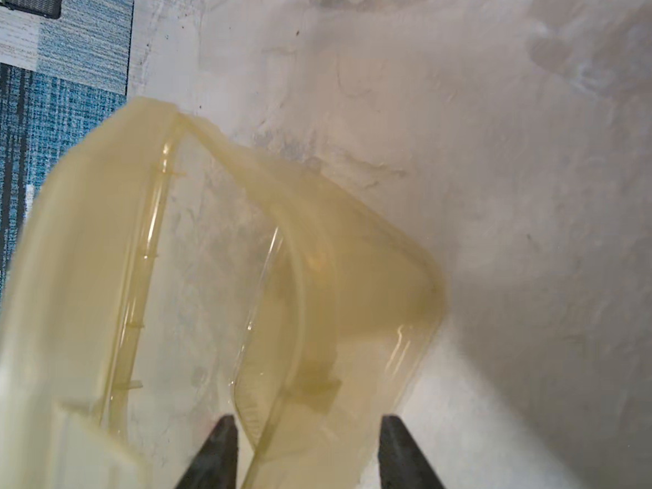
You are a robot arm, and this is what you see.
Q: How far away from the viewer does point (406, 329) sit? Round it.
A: About 14 cm
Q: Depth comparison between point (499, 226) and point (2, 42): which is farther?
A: Point (2, 42)
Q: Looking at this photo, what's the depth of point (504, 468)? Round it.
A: About 11 cm
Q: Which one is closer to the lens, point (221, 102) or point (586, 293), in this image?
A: Point (586, 293)
